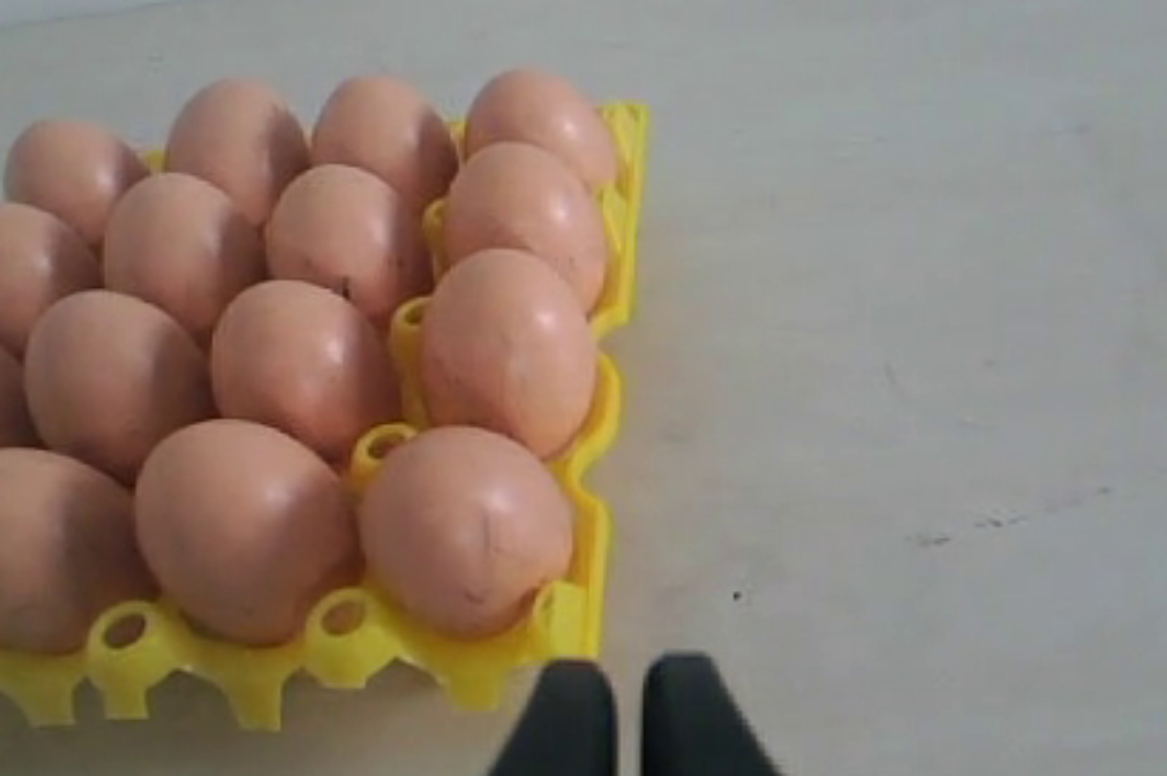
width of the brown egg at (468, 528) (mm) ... 44
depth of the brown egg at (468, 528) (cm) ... 28.2
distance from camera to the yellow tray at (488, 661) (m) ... 0.291
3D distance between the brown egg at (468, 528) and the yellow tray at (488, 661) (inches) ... 1.2
